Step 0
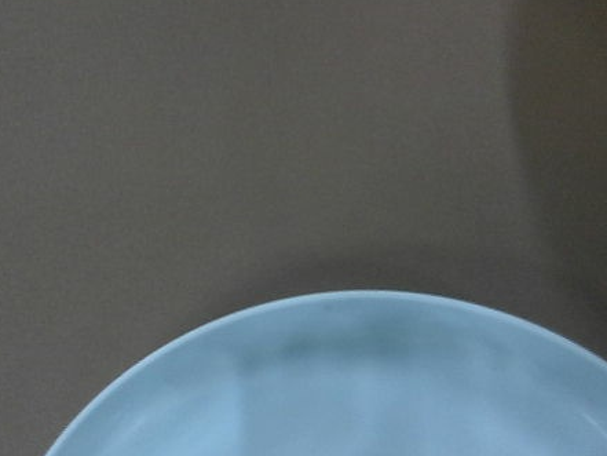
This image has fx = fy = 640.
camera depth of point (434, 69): 173 millimetres
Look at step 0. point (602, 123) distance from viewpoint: 170 millimetres
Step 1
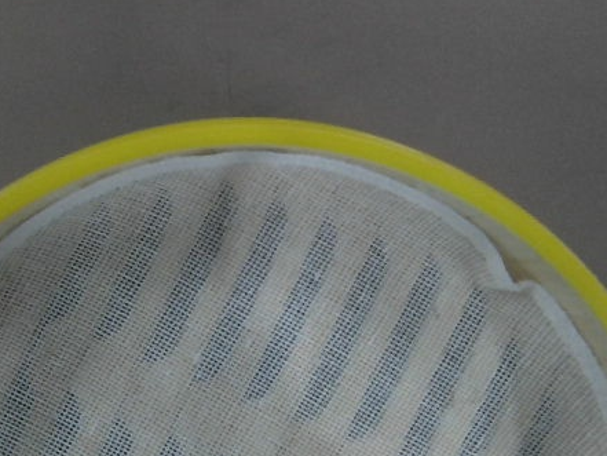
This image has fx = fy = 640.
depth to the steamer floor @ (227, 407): 177 millimetres
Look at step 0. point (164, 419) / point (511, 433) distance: 85 millimetres
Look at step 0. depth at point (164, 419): 156 millimetres
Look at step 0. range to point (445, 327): 152 millimetres
